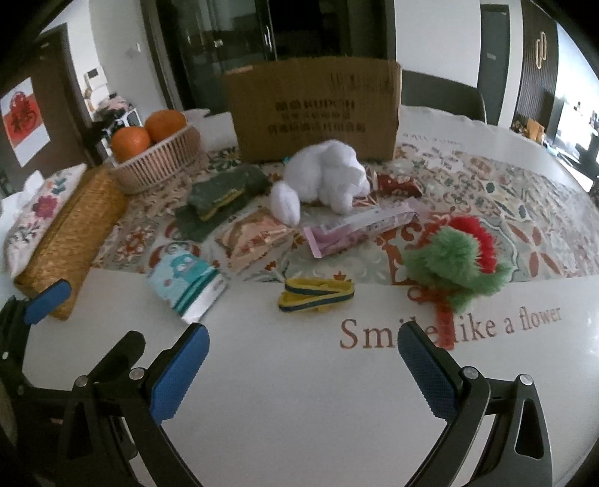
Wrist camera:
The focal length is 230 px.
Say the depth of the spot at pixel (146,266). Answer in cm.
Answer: Approximately 23.2 cm.
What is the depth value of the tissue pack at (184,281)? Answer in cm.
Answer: Somewhere near 17.8 cm.
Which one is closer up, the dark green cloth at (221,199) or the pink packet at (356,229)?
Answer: the pink packet
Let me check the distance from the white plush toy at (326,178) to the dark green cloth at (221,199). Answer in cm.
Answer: Around 12.1 cm, point to point.
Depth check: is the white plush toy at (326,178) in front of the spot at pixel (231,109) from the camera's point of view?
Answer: Yes.
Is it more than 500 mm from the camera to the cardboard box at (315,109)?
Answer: No.
